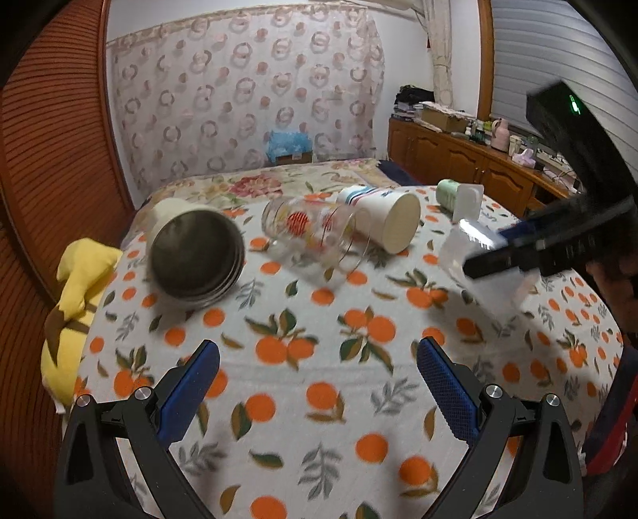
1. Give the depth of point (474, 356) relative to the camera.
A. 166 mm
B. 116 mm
A
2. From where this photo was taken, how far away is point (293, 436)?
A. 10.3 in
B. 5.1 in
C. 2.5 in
B
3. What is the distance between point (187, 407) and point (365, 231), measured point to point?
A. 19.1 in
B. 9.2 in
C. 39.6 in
B
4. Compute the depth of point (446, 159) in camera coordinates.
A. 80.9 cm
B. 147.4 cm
B
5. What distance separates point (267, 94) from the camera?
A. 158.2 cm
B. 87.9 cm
A
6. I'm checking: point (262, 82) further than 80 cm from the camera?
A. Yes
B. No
A
